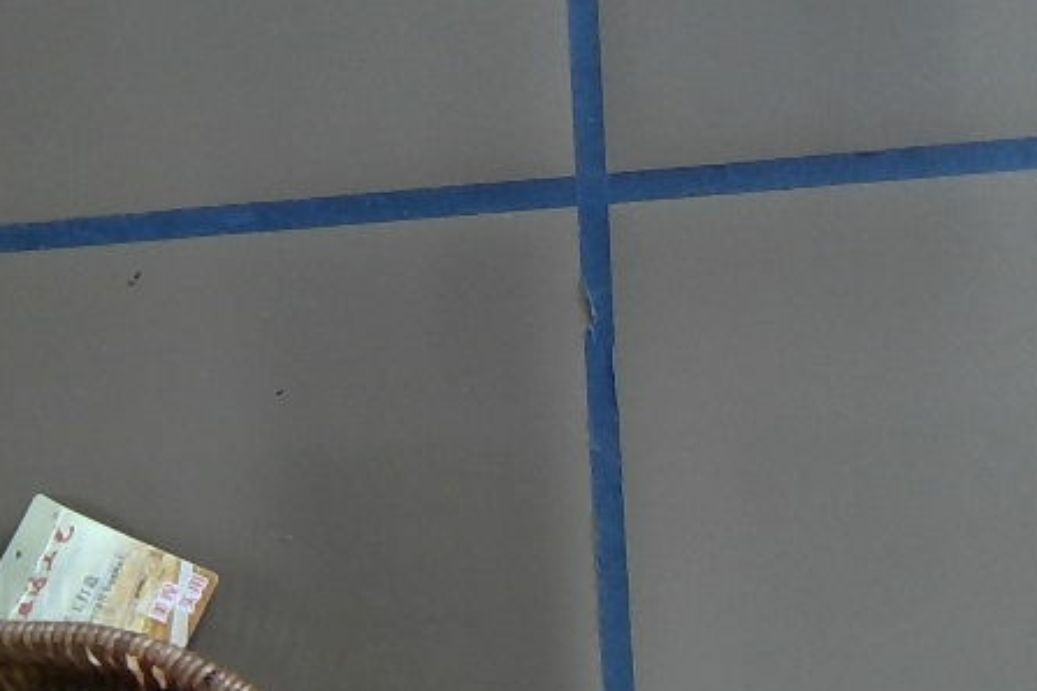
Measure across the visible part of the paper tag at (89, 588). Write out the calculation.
Physical size ~ 7.2 cm
Edge pixels: (4, 550), (191, 634)
Apparent size = sqrt((191 - 4)**2 + (634 - 550)**2) = 205 px
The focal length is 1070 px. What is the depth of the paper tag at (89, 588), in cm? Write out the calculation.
Depth = focal length * physical size / apparent size = 1070 * 7.2 / 205 = 37.6 cm
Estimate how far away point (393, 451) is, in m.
0.359
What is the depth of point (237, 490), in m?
0.364
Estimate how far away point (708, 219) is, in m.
0.348
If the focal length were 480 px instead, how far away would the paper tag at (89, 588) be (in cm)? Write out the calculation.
Depth = focal length * physical size / apparent size = 480 * 7.2 / 205 = 16.9 cm
